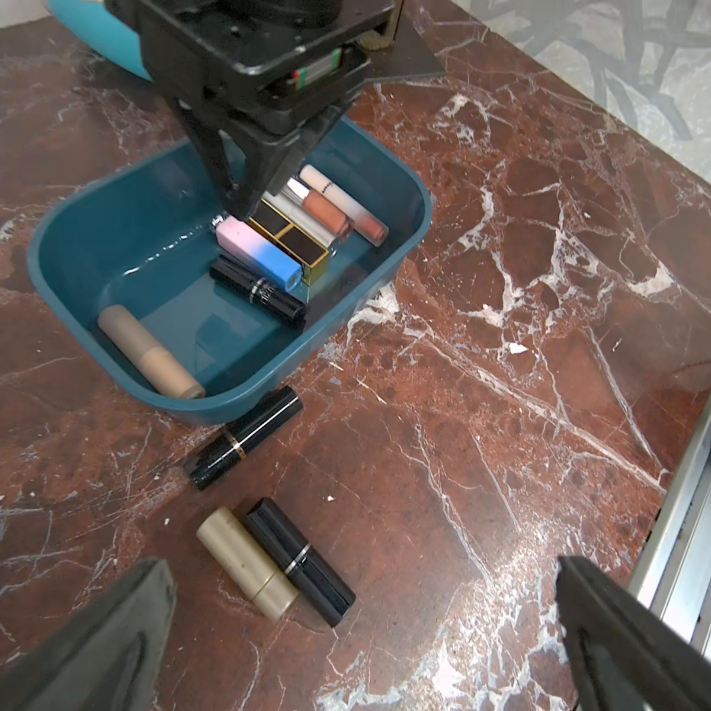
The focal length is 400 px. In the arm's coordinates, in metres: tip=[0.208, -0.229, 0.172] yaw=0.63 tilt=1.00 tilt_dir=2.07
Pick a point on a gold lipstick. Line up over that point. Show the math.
Gold lipstick: at (248, 570)
Spot straight below the gripper: (310, 587)
Error right in the image: about -0.035 m
Error up in the image: about 0.008 m
Image right, in the arm's axes = (cos(yaw), sin(yaw)) = (cos(0.63), sin(0.63)) = (0.808, 0.589)
Image up, in the arm's axes = (-sin(yaw), cos(yaw)) = (-0.589, 0.808)
Move = error right * image right + error up * image up = -0.035 * (0.808, 0.589) + 0.008 * (-0.589, 0.808) = (-0.033, -0.014) m
New position = tip + move = (0.208, -0.229) + (-0.033, -0.014) = (0.175, -0.243) m
Distance to move = sqrt((-0.033)^2 + (-0.014)^2) = 0.036 m
Lined up to begin with (within 0.02 m)? 0.036 >= 0.02, so no
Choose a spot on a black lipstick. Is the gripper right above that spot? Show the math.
Black lipstick: at (299, 561)
Spot straight below the gripper: (310, 587)
Error right in the image: about -0.007 m
Error up in the image: about 0.013 m
Image right, in the arm's axes = (cos(yaw), sin(yaw)) = (cos(0.63), sin(0.63)) = (0.808, 0.589)
Image up, in the arm's axes = (-sin(yaw), cos(yaw)) = (-0.589, 0.808)
Move = error right * image right + error up * image up = -0.007 * (0.808, 0.589) + 0.013 * (-0.589, 0.808) = (-0.013, 0.006) m
New position = tip + move = (0.208, -0.229) + (-0.013, 0.006) = (0.195, -0.223) m
Distance to move = sqrt((-0.013)^2 + 0.006^2) = 0.014 m
Lined up (within 0.02 m)? 0.014 < 0.02, so yes
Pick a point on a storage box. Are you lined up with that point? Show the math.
Storage box: at (138, 270)
Spot straight below the gripper: (310, 587)
Error right in the image: about -0.140 m
Error up in the image: about 0.197 m
Image right, in the arm's axes = (cos(yaw), sin(yaw)) = (cos(0.63), sin(0.63)) = (0.808, 0.589)
Image up, in the arm's axes = (-sin(yaw), cos(yaw)) = (-0.589, 0.808)
Move = error right * image right + error up * image up = -0.140 * (0.808, 0.589) + 0.197 * (-0.589, 0.808) = (-0.229, 0.077) m
New position = tip + move = (0.208, -0.229) + (-0.229, 0.077) = (-0.021, -0.152) m
Distance to move = sqrt((-0.229)^2 + 0.077^2) = 0.242 m
Lined up (within 0.02 m)? 0.242 >= 0.02, so no
